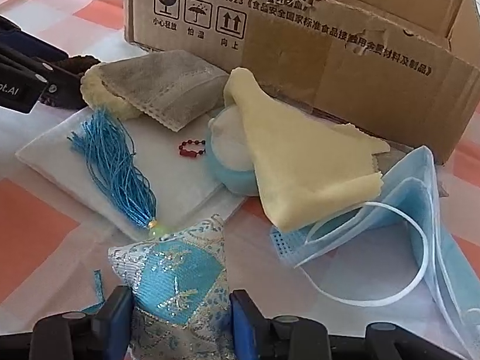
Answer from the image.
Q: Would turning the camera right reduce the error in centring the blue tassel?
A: No.
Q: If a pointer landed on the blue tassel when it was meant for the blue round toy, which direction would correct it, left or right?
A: Right.
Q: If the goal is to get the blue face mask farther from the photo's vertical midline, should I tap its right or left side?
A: Left.
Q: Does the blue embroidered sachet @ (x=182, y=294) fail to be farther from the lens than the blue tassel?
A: Yes.
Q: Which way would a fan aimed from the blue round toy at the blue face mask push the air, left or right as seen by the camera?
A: Right.
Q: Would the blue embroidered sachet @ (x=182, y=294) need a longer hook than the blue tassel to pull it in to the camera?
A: No.
